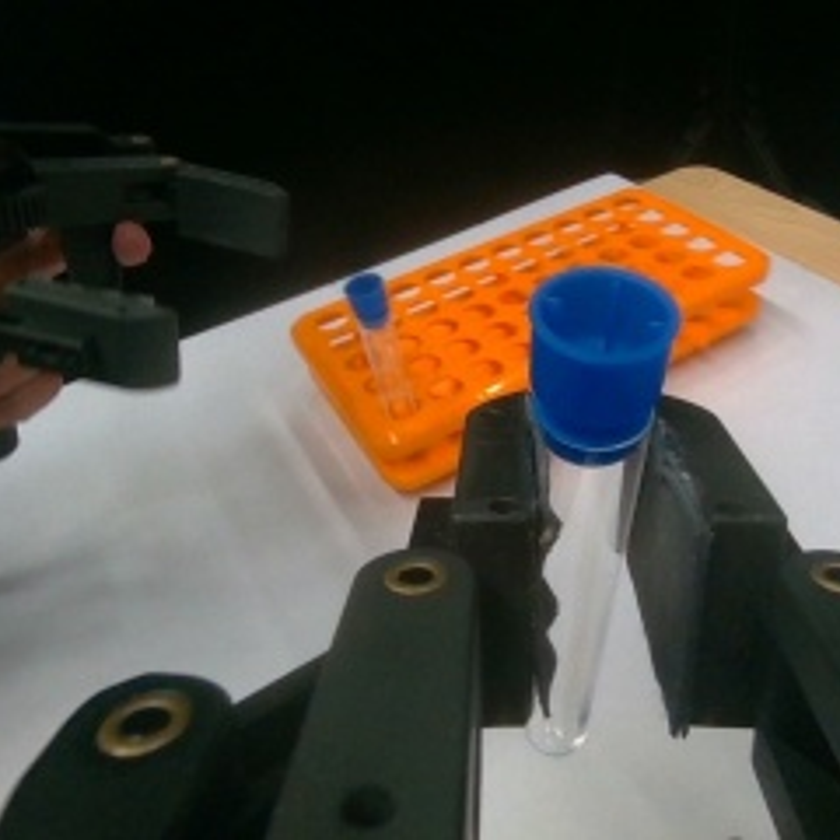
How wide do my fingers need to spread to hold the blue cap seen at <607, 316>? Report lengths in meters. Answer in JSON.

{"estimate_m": 0.013}

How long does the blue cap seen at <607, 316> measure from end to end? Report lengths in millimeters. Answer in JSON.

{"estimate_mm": 19}

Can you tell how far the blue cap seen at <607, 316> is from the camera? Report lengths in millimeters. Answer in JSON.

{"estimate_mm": 74}

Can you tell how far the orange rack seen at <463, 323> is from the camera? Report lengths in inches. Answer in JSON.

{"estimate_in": 15.7}

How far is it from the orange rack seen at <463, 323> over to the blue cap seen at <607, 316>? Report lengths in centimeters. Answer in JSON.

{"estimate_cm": 32.8}

